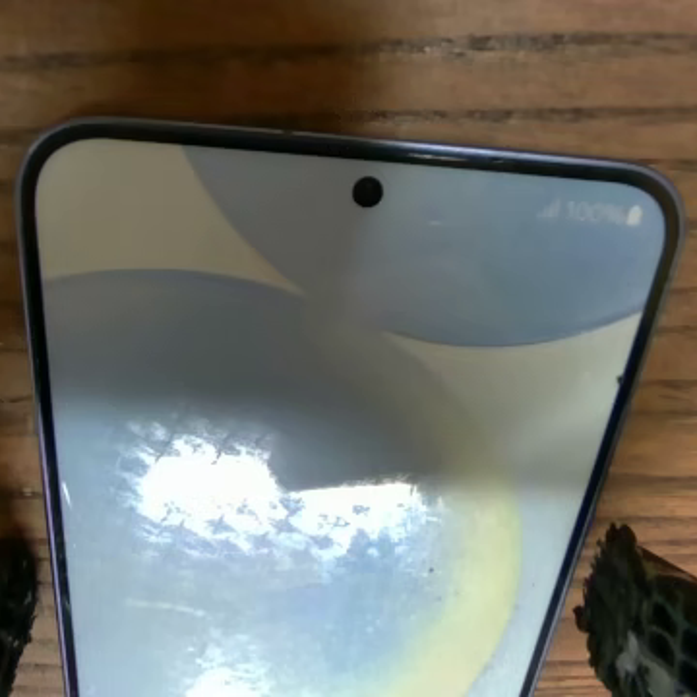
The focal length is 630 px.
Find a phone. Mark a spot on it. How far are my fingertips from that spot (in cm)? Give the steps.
Where the fingertips would meet: pixel (313, 573), depth ≈ 9.5 cm
Phone: pixel (341, 316), depth ≈ 7.9 cm
Forward = object depth − fingertip depth = 7.9 − 9.5 = -1.6 cm
Right of the fingertips ≈ 0.4 cm
Down from the fingertips ≈ -3.8 cm
Distance = √(forward² + right² + down²) = √((-1.6)² + 0.4² + (-3.8)²) = 4.1 cm
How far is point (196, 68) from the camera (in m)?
0.07
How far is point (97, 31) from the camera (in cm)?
6.6
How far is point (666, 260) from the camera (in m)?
0.08
